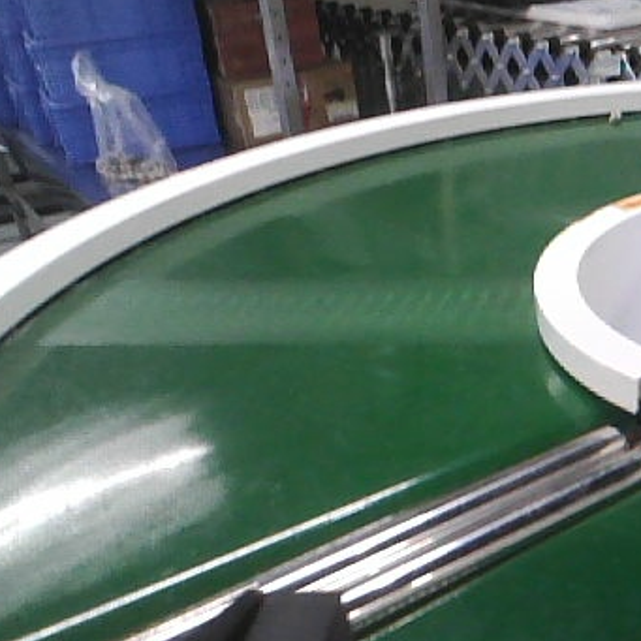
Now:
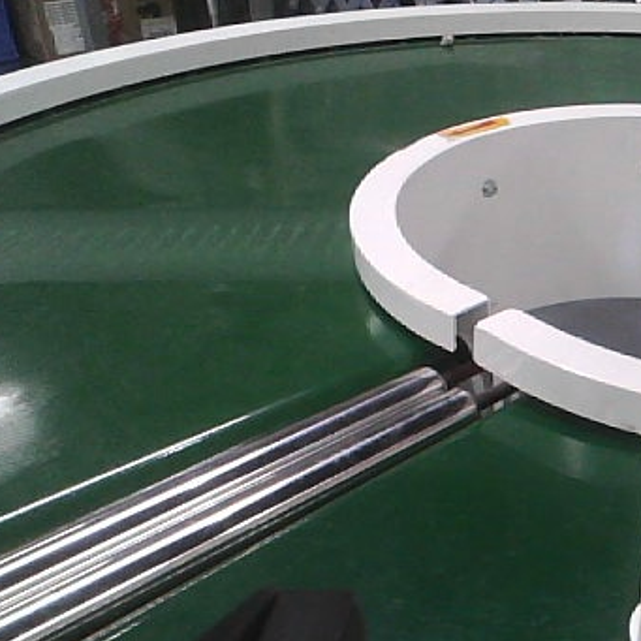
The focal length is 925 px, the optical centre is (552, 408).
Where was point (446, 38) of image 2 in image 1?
[614, 115]
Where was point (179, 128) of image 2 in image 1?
[374, 205]
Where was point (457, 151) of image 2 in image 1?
[633, 221]
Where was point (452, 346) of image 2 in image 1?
[634, 408]
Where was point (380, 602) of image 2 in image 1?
out of view
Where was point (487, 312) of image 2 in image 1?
out of view
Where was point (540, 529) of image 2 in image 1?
out of view
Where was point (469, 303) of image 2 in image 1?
out of view
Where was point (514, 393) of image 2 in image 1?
out of view
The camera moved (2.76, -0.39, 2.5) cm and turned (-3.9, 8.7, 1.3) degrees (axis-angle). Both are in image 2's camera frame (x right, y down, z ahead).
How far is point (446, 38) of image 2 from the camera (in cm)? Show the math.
Same point in image 1: (614, 115)
Lens distortion: small
With the camera's turn undone = (614, 115) rotated by (3.9, -8.7, -1.3) degrees = (465, 44)
Parallax in x = 465 - 446 = 19 px
Pixels from centre = 465 - 552 = -87 px
Depth = (focal length × move right - pixels from centre × move ahead) / parallax = (925 × 2.76 - (-87) × 2.5) / 19 = (2553 - (-217.5)) / 19 = 2770.5 / 19 = 145.8 cm
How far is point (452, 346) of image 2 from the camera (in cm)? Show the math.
Same point in image 1: (634, 408)
Lens distortion: small
With the camera's turn undone = (634, 408) rotated by (3.9, -8.7, -1.3) degrees = (492, 345)
Parallax in x = 492 - 452 = 40 px
Pixels from centre = 492 - 552 = -60 px
Depth = (focal length × move right - pixels from centre × move ahead) / parallax = (925 × 2.76 - (-60) × 2.5) / 40 = (2553 - (-150)) / 40 = 2703 / 40 = 67.6 cm
